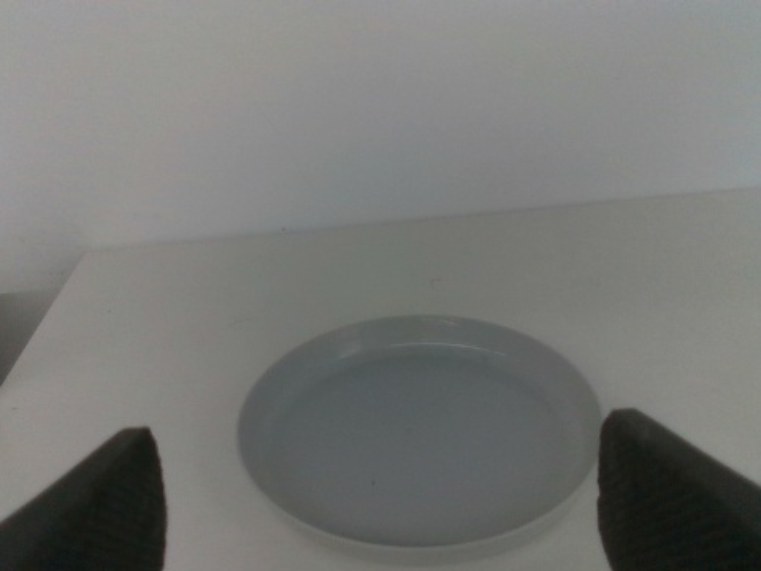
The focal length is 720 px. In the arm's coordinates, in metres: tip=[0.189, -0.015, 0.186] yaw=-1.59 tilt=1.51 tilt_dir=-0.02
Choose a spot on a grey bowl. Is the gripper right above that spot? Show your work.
Grey bowl: at (419, 425)
Going straight down, the gripper lands: below the picture
Gap right in the picture ≈ 0.020 m
Gap up in the picture ≈ 0.224 m
Picture right, in the arm's axes = (cos(yaw), sin(yaw)) = (cos(-1.59), sin(-1.59)) = (-0.019, -1.000)
Picture up, in the arm's axes = (-sin(yaw), cos(yaw)) = (1.000, -0.019)
Move = gap right * picture right + gap up * picture up = 0.020 * (-0.019, -1.000) + 0.224 * (1.000, -0.019) = (0.224, -0.024) m
Target = tip + move = (0.189, -0.015) + (0.224, -0.024) = (0.413, -0.039) m
Distance to move = sqrt(0.224^2 + (-0.024)^2) = 0.225 m
Lined up (within 0.02 m)? 0.225 >= 0.02, so no
